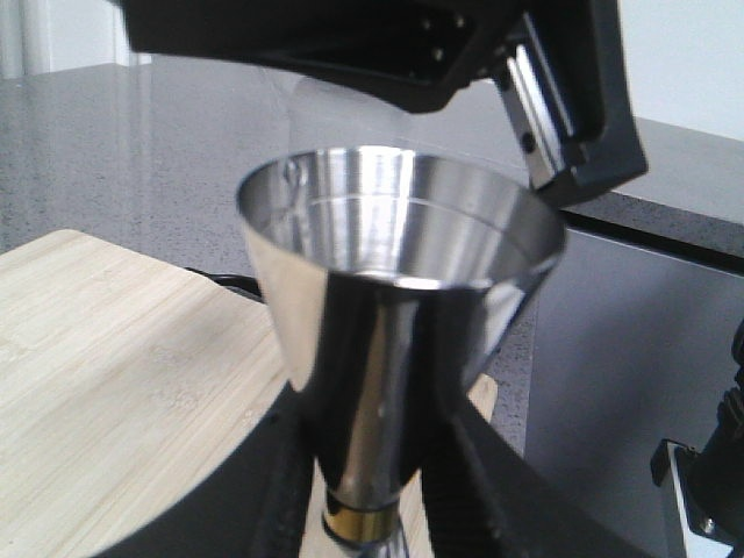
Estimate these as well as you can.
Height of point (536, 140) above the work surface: 174mm
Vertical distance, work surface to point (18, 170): 0mm
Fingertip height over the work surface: 121mm
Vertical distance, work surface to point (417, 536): 17mm
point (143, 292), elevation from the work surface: 18mm
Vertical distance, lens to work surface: 203mm
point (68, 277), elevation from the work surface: 19mm
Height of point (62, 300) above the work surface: 19mm
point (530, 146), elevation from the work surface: 172mm
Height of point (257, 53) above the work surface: 181mm
